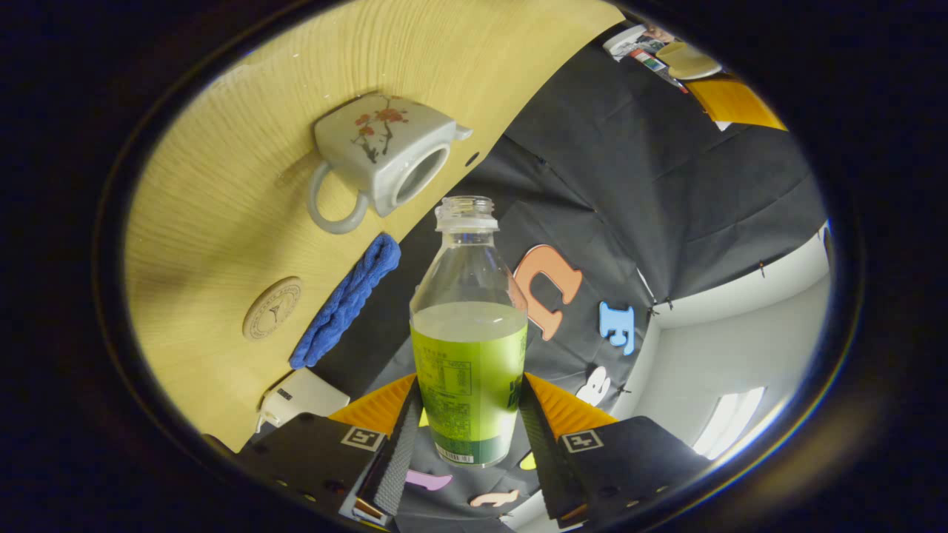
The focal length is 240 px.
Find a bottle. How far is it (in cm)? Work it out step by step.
Pixel: (469, 302)
Endpoints: (411, 332), (526, 332)
Size in pixels = 526 − 411 = 115 px
Real size ≈ 5.4 cm
Depth = focal length × real size ÷ size in pixels = 240 × 5.4 ÷ 115 = 11.3 cm
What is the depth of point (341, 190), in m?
0.23
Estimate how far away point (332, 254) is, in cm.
30.7
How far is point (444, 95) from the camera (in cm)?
23.0
